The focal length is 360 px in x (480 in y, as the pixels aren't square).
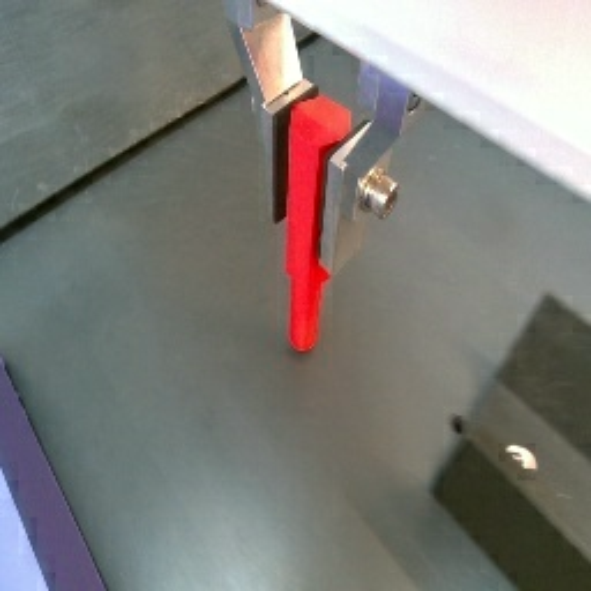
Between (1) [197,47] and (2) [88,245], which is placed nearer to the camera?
(2) [88,245]

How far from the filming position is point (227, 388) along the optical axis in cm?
19.0

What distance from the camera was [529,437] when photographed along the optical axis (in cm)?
16.9

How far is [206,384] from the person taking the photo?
0.19m

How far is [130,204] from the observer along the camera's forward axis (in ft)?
0.86

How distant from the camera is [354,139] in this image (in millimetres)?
124

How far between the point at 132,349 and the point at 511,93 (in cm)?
19.5

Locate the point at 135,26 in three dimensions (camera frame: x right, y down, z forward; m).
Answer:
(-0.120, -0.160, 0.281)

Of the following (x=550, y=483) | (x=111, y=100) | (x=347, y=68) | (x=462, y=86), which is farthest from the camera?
(x=347, y=68)

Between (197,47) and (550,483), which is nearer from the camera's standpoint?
(550,483)

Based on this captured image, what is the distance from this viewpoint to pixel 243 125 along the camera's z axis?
0.30m

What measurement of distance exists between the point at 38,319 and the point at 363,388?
19.2 cm

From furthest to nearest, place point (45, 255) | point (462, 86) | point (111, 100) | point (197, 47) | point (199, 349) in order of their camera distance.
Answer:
point (197, 47), point (111, 100), point (45, 255), point (199, 349), point (462, 86)

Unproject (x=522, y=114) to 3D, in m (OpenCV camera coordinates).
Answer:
(0.040, -0.024, 0.062)

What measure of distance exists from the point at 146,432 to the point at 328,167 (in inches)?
5.20

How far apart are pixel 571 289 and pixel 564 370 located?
0.240 ft

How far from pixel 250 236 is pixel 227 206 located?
2.9cm

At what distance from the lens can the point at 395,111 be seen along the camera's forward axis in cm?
10.0

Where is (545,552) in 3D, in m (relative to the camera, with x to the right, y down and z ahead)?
(0.088, 0.065, 0.122)

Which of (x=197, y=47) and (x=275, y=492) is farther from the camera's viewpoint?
(x=197, y=47)

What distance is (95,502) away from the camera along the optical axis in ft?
0.54

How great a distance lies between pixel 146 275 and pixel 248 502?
4.94 inches

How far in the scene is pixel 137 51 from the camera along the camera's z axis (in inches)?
11.11
